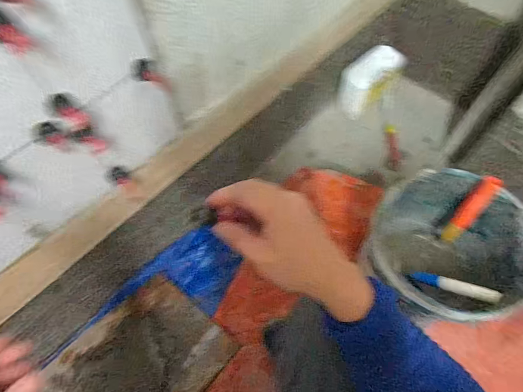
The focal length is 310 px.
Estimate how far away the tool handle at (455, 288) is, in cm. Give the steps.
Edges: (408, 275), (501, 299)
Actual span ~ 20.2 cm
Span in the image = sqrt((501 - 408)**2 + (299 - 275)**2) = 96 px
Distance = focal length * actual span / span in the image = 310 * 20.2 / 96 = 65.2 cm
